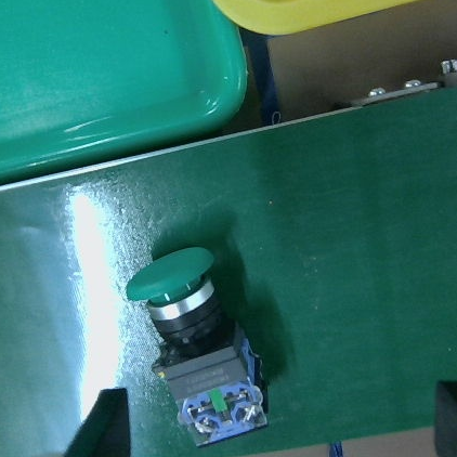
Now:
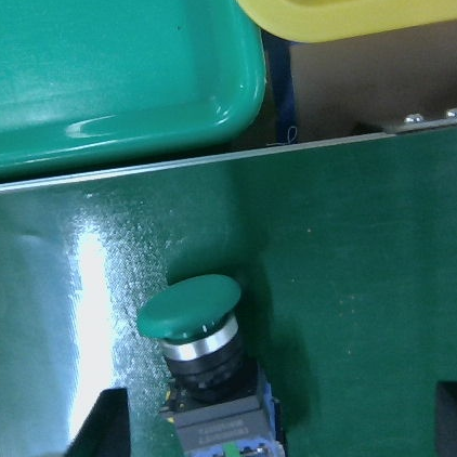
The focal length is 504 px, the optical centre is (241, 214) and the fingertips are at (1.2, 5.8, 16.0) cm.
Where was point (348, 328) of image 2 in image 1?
[313, 286]
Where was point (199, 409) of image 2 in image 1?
[185, 362]
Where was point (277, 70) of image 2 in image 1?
[259, 63]
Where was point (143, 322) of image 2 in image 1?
[130, 289]
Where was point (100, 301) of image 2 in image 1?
[95, 281]
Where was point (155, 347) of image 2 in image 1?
[146, 316]
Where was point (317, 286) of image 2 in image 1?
[283, 251]
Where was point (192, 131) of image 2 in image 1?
[184, 123]
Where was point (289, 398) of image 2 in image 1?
[268, 354]
